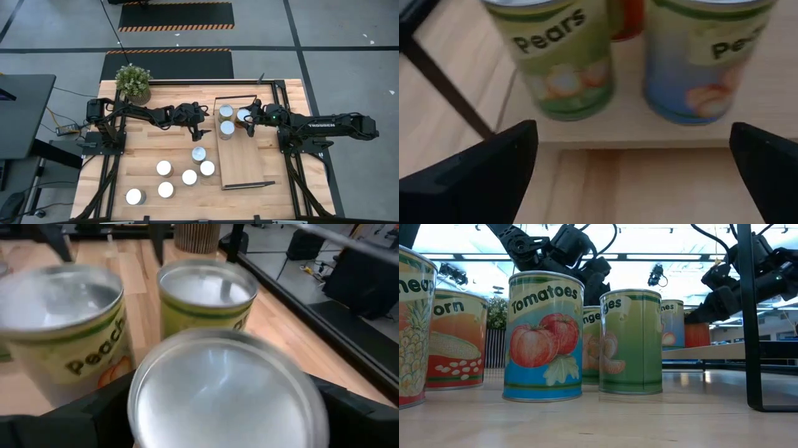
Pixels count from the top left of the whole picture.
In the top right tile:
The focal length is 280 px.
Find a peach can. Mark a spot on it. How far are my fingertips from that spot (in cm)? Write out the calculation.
Where the fingertips would meet: pixel (641, 137), depth ≈ 11.0 cm
Peach can: pixel (712, 26), depth ≈ 12.2 cm
Ahead = object depth - fingertip depth = 12.2 - 11.0 = 1.2 cm
Right of the fingertips ≈ 3.2 cm
Down from the fingertips ≈ -4.7 cm
Straight-line distance = √(ahead² + right² + down²) = √(1.2² + 3.2² + (-4.7)²) = 5.8 cm
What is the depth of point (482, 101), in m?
0.262
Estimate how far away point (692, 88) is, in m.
0.157
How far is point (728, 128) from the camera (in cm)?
18.6
